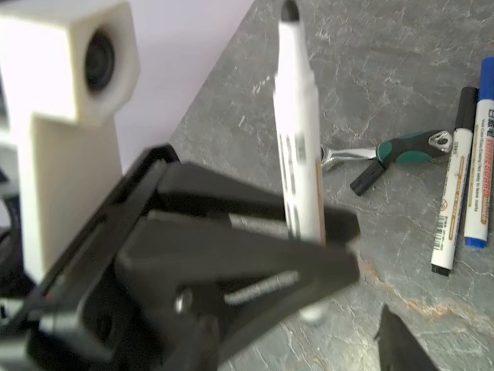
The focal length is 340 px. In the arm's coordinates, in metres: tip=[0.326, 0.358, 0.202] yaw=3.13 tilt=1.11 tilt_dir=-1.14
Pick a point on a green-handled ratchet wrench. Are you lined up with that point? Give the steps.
Green-handled ratchet wrench: at (403, 147)
Where the gripper would land if it went straight down: (483, 328)
Gap right in the picture ≈ -0.026 m
Gap up in the picture ≈ 0.128 m
Picture right, in the arm's axes = (cos(yaw), sin(yaw)) = (cos(3.13), sin(3.13)) = (-1.000, 0.012)
Picture up, in the arm's axes = (-sin(yaw), cos(yaw)) = (-0.012, -1.000)
Move = gap right × picture right + gap up × picture up = -0.026 × (-1.000, 0.012) + 0.128 × (-0.012, -1.000) = (0.024, -0.128) m
Goal = tip + move = (0.326, 0.358) + (0.024, -0.128) = (0.350, 0.230) m
Distance to move = √(0.024² + (-0.128)²) = 0.130 m
Lined up (within 0.02 m)? 0.130 ≥ 0.02, so no
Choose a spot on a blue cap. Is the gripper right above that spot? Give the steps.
Blue cap: at (489, 74)
Where the gripper would land if it went straight down: (483, 328)
Gap right in the picture ≈ 0.048 m
Gap up in the picture ≈ 0.165 m
Picture right, in the arm's axes = (cos(yaw), sin(yaw)) = (cos(3.13), sin(3.13)) = (-1.000, 0.012)
Picture up, in the arm's axes = (-sin(yaw), cos(yaw)) = (-0.012, -1.000)
Move = gap right × picture right + gap up × picture up = 0.048 × (-1.000, 0.012) + 0.165 × (-0.012, -1.000) = (-0.050, -0.164) m
Goal = tip + move = (0.326, 0.358) + (-0.050, -0.164) = (0.276, 0.194) m
Distance to move = √((-0.050)² + (-0.164)²) = 0.171 m
Lined up (within 0.02 m)? 0.171 ≥ 0.02, so no
